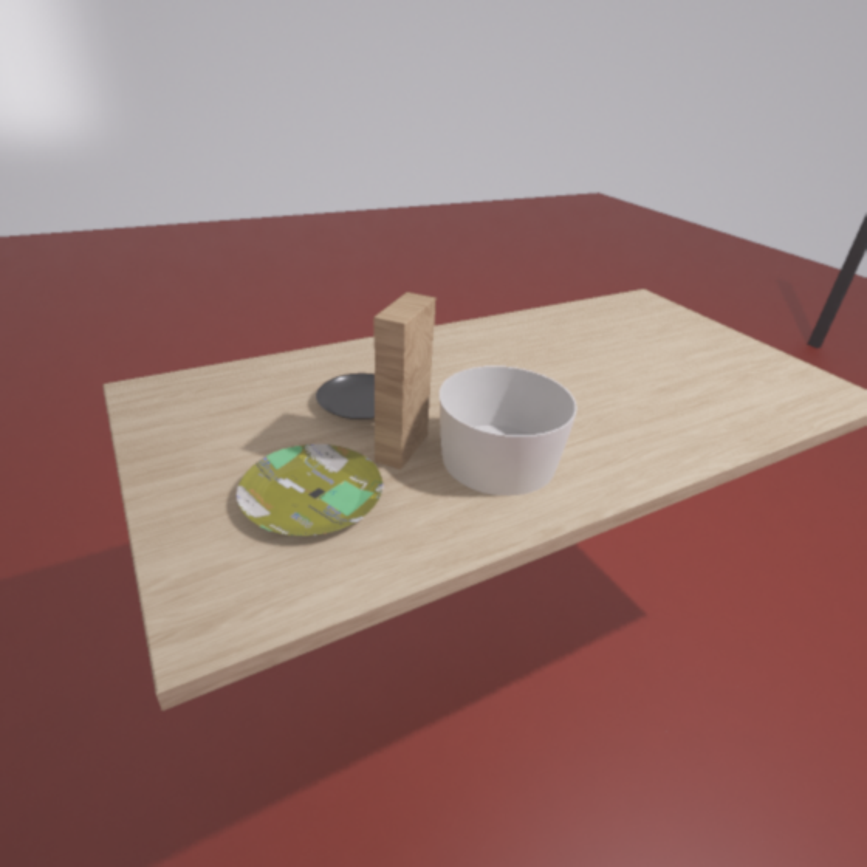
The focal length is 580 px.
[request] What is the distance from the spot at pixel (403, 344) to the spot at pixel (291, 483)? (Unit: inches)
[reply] Around 9.4 inches.
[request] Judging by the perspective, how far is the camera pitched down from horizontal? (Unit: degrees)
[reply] Around 34 degrees.
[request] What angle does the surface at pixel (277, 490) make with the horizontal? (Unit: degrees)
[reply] Around 1 degree.
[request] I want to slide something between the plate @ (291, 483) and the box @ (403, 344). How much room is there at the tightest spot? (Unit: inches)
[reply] Around 0.6 inches.
